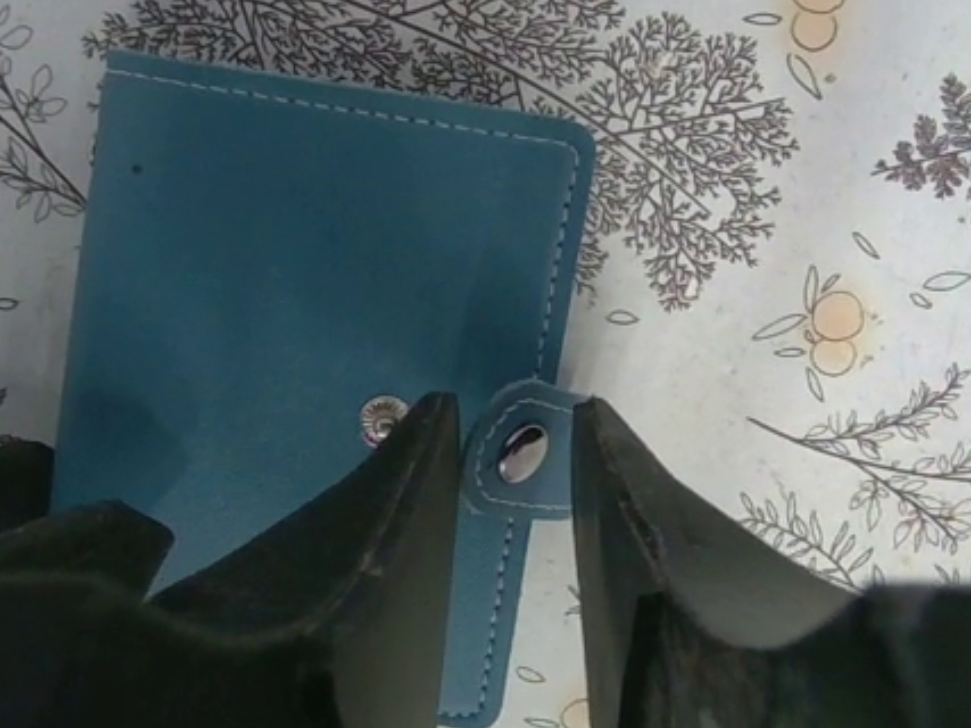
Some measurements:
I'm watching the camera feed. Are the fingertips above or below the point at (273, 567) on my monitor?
The fingertips appear above the point at (273, 567) in the photo.
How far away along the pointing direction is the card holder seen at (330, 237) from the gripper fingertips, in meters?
0.022 meters from the fingertips.
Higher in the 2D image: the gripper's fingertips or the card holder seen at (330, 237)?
In the 2D image, the card holder seen at (330, 237) appears higher than the gripper's fingertips.
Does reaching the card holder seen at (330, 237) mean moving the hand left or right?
Looks like left.
